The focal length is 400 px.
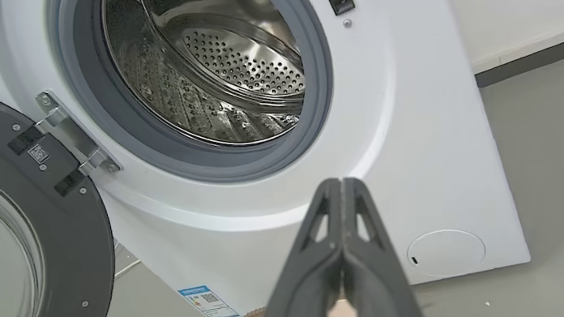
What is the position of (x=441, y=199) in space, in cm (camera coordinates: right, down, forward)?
(21.2, 5.4, 51.4)

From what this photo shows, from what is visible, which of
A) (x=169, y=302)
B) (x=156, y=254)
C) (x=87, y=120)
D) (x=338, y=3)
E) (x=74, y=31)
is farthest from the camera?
(x=169, y=302)

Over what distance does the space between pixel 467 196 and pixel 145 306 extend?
90.6cm

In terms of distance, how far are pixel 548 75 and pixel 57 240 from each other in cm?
104.4

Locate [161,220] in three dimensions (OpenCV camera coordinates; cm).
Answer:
(-18.8, 9.9, 65.9)

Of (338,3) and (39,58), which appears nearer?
(338,3)

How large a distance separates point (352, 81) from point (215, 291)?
1.605 feet

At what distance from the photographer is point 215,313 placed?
805 mm

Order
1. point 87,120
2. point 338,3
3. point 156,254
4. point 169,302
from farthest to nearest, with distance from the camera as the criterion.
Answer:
point 169,302 > point 156,254 > point 87,120 > point 338,3

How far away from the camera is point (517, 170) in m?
0.74

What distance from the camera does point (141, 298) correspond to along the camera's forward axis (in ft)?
3.69

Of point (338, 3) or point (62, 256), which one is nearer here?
point (338, 3)

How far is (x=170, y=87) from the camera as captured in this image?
884mm

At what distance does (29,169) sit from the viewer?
0.54 m

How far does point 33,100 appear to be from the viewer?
22.97 inches

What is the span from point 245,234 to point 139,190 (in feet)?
0.58

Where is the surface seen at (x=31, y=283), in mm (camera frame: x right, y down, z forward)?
(-310, 155, 530)

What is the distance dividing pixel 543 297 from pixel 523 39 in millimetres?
647

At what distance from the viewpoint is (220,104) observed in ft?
3.08

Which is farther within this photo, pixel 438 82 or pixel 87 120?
pixel 87 120

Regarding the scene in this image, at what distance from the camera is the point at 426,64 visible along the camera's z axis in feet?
1.34

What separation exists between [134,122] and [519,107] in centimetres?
80.9

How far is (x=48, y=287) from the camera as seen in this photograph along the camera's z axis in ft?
1.76
